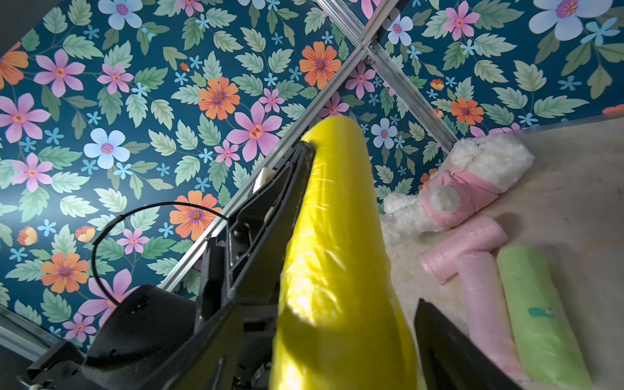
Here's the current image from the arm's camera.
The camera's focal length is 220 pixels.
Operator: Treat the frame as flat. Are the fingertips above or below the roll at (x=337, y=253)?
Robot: Below.
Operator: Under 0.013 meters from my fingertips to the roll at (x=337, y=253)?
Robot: No.
